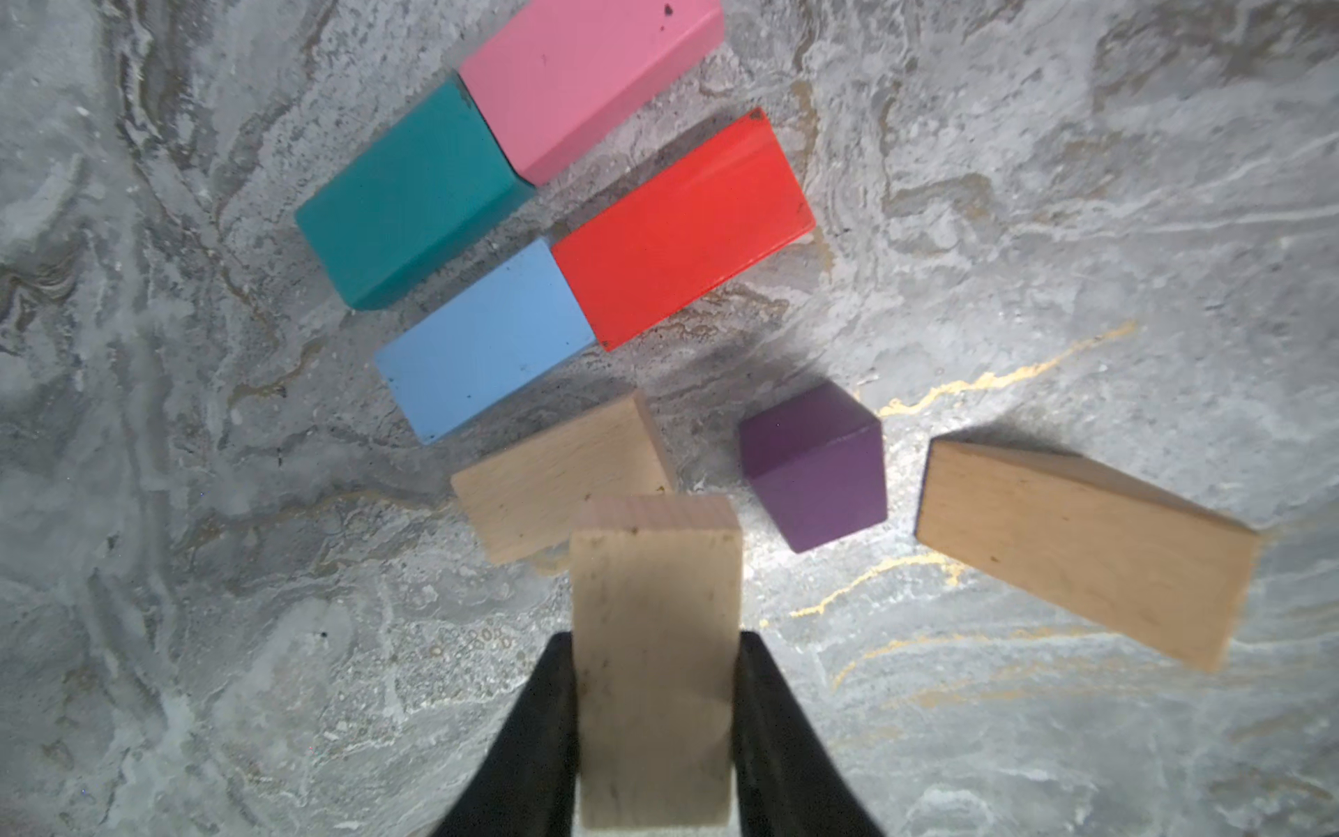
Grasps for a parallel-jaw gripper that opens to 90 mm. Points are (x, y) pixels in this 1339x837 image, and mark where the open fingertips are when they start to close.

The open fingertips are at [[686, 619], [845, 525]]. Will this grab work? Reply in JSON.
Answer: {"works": false, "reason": "finger_hits_object"}

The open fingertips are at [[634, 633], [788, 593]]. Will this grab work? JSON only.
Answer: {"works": false, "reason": "misses"}

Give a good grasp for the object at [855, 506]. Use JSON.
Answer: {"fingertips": [[720, 506], [914, 421]]}

